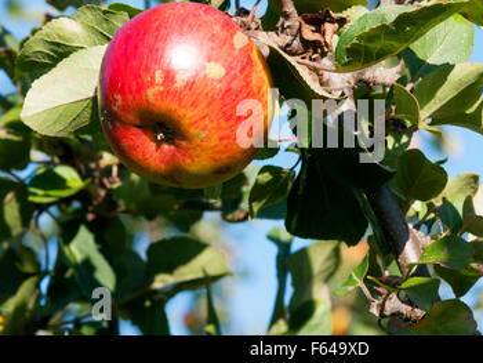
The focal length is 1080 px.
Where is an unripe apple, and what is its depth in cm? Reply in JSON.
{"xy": [182, 95], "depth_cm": 43.0}
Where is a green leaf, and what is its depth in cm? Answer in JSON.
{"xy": [391, 32], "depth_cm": 41.6}
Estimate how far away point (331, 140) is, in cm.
44.7
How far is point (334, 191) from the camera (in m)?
0.478
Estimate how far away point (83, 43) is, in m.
0.483
